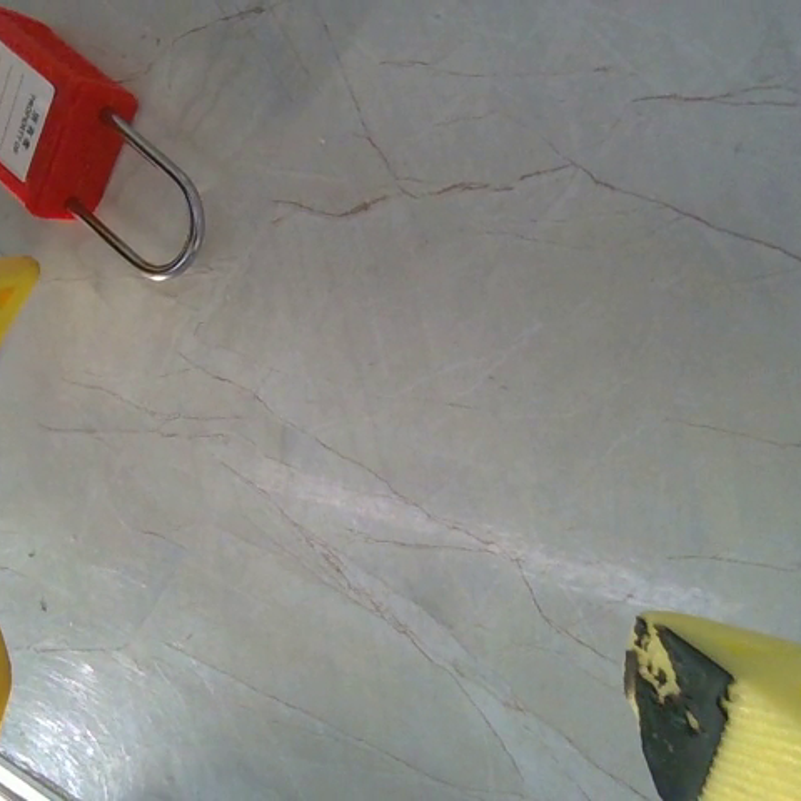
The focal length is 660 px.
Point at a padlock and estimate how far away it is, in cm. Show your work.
Location: (39, 115)
Edge pixels: (17, 198), (111, 80)
Size in pixels = sqrt((111 - 17)^2 + (198 - 80)^2) = 151 px
True size: about 4.0 cm
Depth = focal length * true size / size in pixels = 660 * 4.0 / 151 = 17.5 cm
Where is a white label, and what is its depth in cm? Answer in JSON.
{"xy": [9, 99], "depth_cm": 17.2}
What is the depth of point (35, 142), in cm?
17.1
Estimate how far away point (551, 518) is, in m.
0.14
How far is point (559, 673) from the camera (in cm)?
15.1
